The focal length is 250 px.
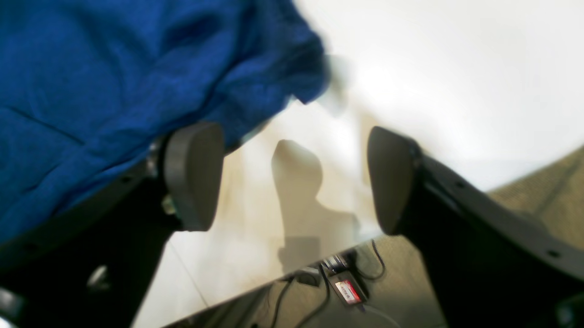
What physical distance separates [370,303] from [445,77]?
991mm

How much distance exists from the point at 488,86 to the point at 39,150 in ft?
1.109

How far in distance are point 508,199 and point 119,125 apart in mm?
1014

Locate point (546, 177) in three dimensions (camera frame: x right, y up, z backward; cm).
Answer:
(76.5, -4.1, -74.1)

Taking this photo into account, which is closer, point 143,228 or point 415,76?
point 143,228

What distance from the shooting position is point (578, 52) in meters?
0.108

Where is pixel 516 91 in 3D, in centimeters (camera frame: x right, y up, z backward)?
(10.7, 3.5, -11.8)

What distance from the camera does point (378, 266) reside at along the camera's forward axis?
0.892m

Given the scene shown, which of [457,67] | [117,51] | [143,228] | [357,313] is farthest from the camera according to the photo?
[357,313]

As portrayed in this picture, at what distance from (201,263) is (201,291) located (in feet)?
0.083

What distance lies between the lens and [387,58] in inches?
5.22

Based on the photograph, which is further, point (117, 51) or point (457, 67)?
point (117, 51)

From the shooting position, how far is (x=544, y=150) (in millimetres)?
117

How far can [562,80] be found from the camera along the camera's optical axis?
0.366ft

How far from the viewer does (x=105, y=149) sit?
170mm

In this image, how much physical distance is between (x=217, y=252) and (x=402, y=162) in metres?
0.159

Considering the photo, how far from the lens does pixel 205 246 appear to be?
192 millimetres

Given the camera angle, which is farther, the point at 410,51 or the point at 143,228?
the point at 410,51

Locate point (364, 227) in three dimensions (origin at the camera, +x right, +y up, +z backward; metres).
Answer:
(0.044, -0.038, -0.152)

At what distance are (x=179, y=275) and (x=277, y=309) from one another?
0.990 meters

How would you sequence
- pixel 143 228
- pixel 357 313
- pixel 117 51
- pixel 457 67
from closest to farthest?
1. pixel 143 228
2. pixel 457 67
3. pixel 117 51
4. pixel 357 313

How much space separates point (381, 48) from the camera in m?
0.133

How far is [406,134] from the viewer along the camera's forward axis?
136 millimetres
